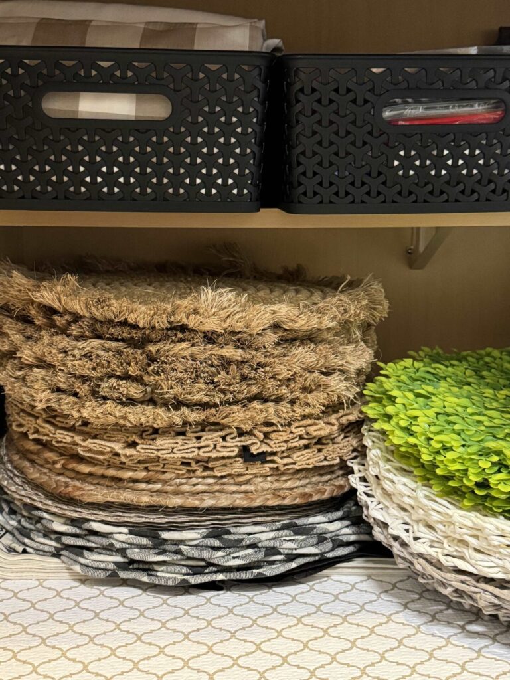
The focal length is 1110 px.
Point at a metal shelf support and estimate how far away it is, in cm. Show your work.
Pixel: (425, 245)
Edges: (409, 266), (440, 226)
Apparent size = √((440 - 409)² + (266 - 226)²) = 51 px
Actual size ≈ 6.0 cm
Distance from the camera = focal length · actual size / apparent size = 1110 · 6.0 / 51 = 130.6 cm
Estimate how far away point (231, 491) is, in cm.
109.4
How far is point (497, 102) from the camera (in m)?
1.004
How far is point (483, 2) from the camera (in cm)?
126.0
